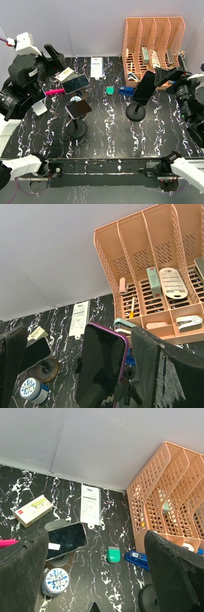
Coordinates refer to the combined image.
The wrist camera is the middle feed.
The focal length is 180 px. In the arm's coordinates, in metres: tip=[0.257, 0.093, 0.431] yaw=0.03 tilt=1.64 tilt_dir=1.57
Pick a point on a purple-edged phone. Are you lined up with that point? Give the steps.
Purple-edged phone: pixel (100, 367)
Spot straight below the gripper: (126, 386)
Error right in the image ≈ -0.029 m
Error up in the image ≈ 0.028 m
Image right, in the arm's axes = (cos(yaw), sin(yaw)) = (cos(0.03), sin(0.03)) = (1.000, 0.030)
Image up, in the arm's axes = (-sin(yaw), cos(yaw)) = (-0.030, 1.000)
Move = error right × image right + error up × image up = -0.029 × (1.000, 0.030) + 0.028 × (-0.030, 1.000) = (-0.030, 0.027) m
Target = tip + move = (0.257, 0.093) + (-0.030, 0.027) = (0.227, 0.120) m
Length of the move = √((-0.030)² + 0.027²) = 0.040 m
Lined up (within 0.02 m)? 0.040 ≥ 0.02, so no
